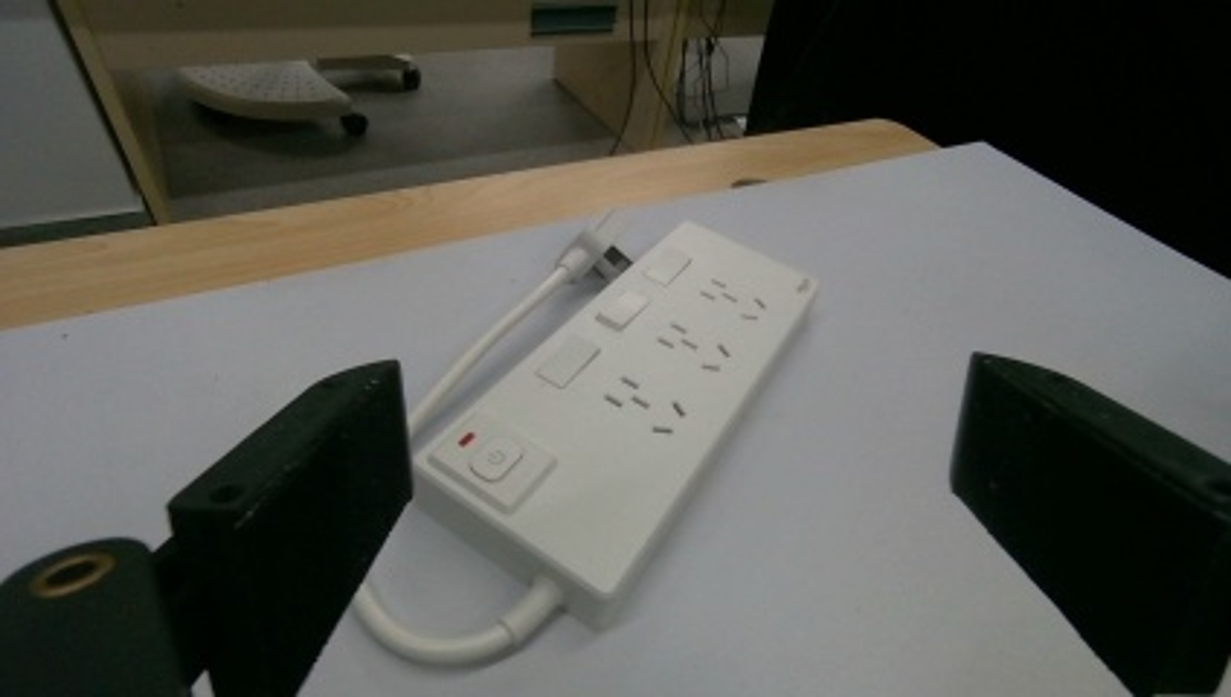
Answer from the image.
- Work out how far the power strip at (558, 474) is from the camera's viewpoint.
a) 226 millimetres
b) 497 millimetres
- a
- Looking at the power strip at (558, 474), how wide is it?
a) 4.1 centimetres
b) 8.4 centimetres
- b
